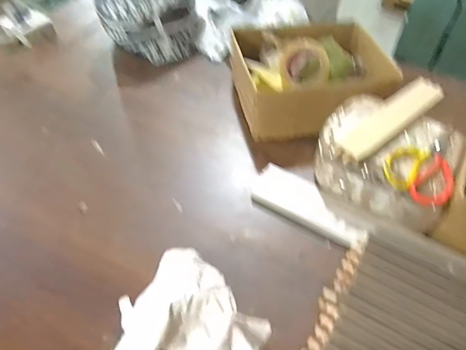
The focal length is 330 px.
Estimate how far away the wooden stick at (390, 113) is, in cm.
61.2
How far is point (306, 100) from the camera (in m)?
0.68
